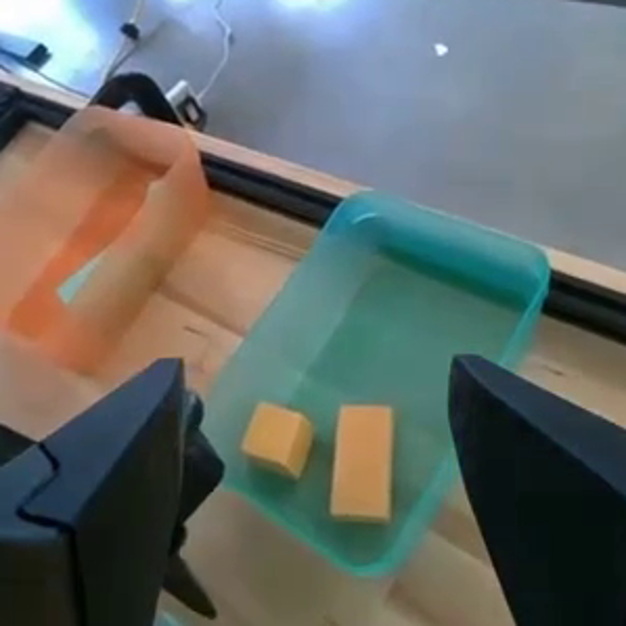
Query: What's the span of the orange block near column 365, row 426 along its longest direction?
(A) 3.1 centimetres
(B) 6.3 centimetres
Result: (B)
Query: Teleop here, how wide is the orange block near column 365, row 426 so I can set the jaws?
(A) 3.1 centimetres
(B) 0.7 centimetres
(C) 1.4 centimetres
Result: (A)
